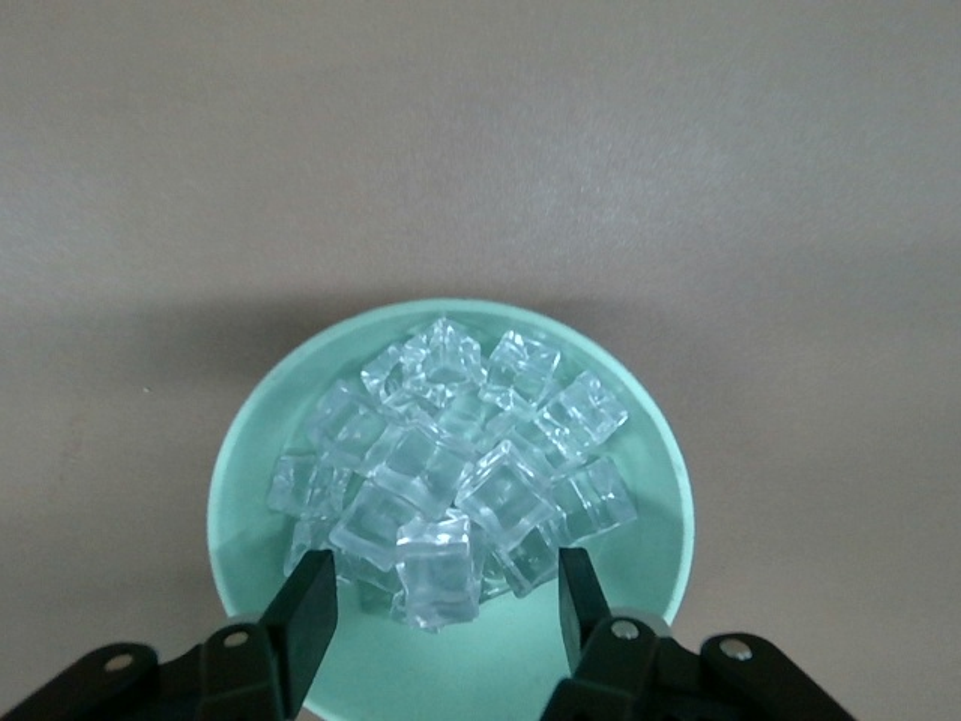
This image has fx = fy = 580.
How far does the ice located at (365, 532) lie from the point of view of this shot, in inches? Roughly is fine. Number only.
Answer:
7
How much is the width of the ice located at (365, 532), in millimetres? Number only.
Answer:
18
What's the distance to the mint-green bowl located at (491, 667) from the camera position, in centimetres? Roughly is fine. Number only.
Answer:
19
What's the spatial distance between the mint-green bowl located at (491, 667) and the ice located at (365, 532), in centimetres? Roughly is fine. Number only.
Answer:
6
